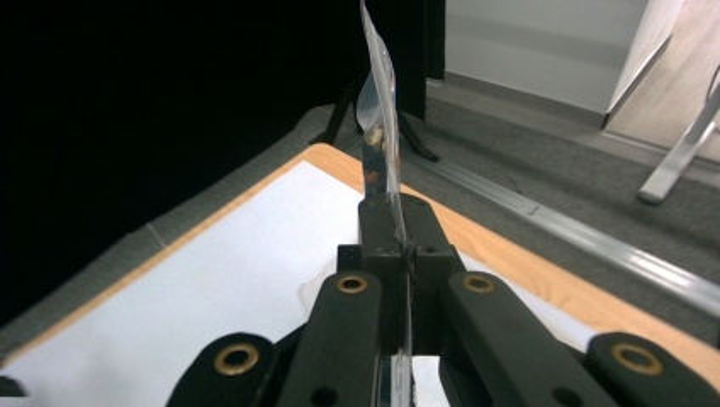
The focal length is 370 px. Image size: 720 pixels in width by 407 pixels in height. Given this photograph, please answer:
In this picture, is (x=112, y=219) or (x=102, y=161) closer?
(x=102, y=161)

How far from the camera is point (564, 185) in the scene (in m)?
1.355

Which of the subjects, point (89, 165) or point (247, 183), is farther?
point (247, 183)

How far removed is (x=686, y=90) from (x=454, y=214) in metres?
1.778

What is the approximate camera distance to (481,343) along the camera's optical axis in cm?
5.7

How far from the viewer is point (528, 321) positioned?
6.0 cm

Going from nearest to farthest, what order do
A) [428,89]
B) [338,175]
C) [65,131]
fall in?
[338,175] → [65,131] → [428,89]

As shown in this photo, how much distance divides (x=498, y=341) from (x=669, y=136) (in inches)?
72.92

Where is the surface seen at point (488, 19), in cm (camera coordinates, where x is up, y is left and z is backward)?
(79.7, -55.8, -159.0)

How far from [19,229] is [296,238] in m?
1.178

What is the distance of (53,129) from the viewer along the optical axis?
42.76 inches

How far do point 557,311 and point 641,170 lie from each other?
1.279 m

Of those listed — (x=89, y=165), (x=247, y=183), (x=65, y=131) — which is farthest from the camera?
(x=247, y=183)

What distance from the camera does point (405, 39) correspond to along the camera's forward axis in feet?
4.468

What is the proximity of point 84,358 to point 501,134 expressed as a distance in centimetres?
157.8

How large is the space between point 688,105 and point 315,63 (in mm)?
1598

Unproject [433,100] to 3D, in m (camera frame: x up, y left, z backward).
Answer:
(0.515, -0.375, -1.858)

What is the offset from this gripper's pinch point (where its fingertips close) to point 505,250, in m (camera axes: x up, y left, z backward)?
(-0.052, -0.172, -0.345)

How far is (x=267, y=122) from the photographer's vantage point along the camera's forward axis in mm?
1632

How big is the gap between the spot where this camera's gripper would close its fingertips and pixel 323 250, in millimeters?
382

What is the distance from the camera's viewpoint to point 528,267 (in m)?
0.440

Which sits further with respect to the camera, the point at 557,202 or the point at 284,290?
the point at 557,202

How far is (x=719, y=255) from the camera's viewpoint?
1085mm

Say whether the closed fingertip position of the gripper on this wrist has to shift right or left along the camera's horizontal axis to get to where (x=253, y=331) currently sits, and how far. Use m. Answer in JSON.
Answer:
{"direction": "left", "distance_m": 0.130}

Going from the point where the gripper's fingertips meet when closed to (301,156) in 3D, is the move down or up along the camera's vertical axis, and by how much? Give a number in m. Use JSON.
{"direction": "up", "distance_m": 0.089}

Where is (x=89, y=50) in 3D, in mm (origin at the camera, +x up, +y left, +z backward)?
(441, 776, -1052)

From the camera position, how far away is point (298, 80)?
1634 millimetres
